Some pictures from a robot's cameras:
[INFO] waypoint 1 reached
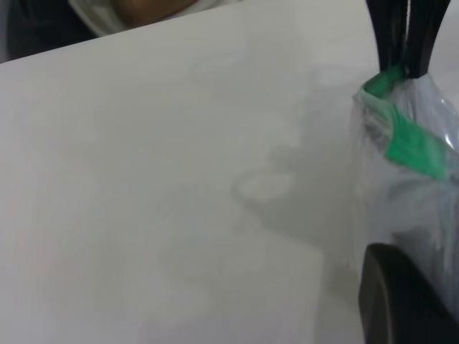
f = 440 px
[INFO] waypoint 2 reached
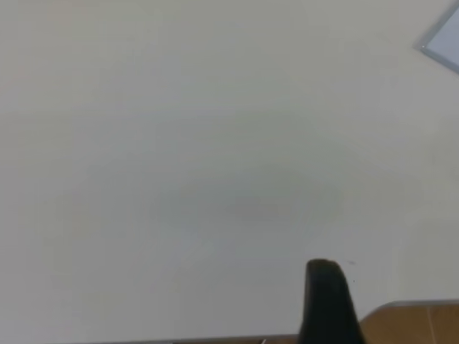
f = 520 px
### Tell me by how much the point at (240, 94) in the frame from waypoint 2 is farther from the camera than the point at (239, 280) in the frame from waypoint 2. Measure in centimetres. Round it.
9 cm

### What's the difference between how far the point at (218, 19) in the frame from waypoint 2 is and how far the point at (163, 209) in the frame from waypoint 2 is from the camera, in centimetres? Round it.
10 cm

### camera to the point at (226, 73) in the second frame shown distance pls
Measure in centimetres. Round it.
56 cm

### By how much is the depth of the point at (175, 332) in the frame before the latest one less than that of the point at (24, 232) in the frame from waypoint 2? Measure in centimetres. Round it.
19 cm

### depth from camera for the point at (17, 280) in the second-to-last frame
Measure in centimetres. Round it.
35 cm

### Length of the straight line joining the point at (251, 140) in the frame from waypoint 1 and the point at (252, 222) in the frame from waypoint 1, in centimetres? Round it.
10 cm

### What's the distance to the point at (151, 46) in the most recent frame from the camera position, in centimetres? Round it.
58 cm

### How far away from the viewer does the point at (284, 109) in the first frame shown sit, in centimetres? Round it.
46 cm

